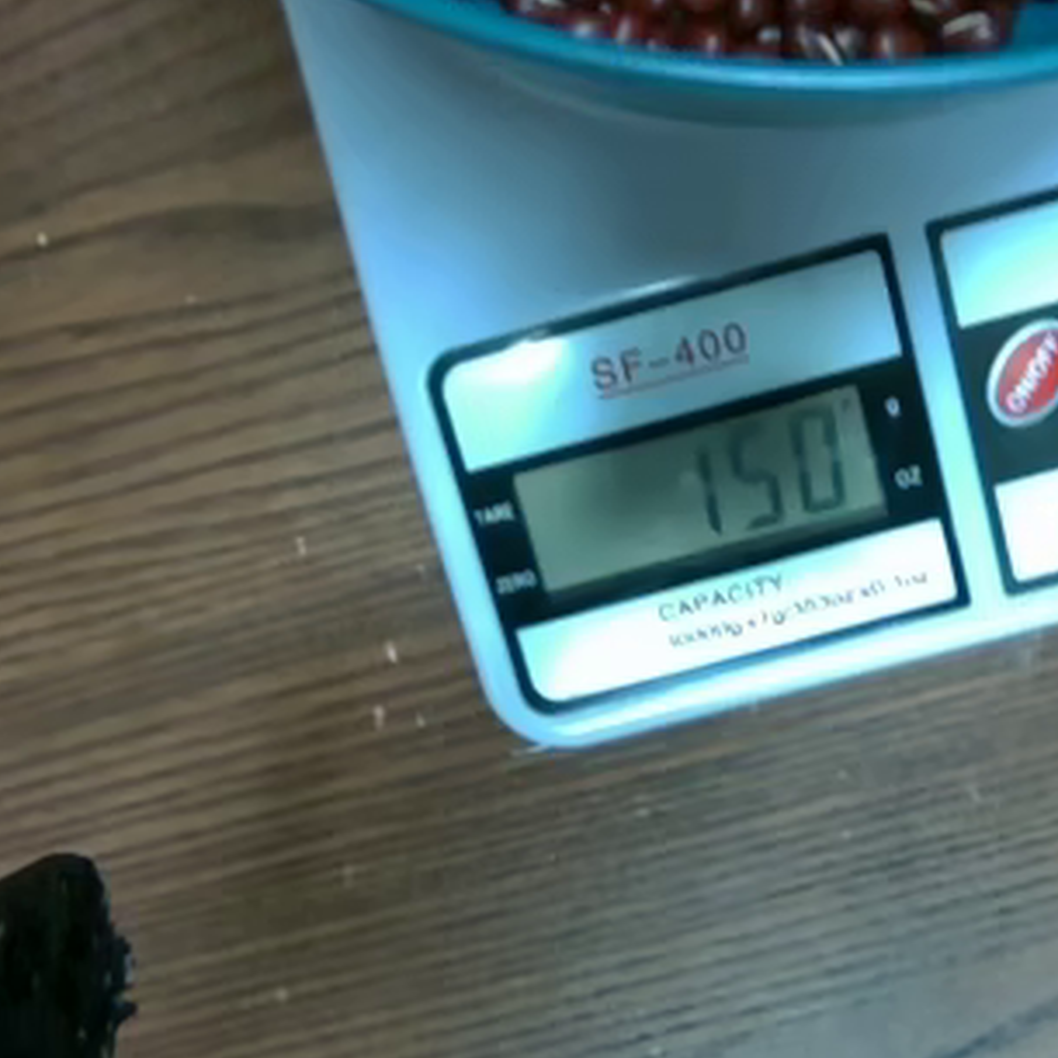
Please tell me the depth of the white scale as seen from the camera. Don't use digits.
Sixteen centimetres.
Determine the physical width of the display. Don't use digits.
Two centimetres.
Give the depth of the display relative to the camera. Don't use digits.
Sixteen centimetres.
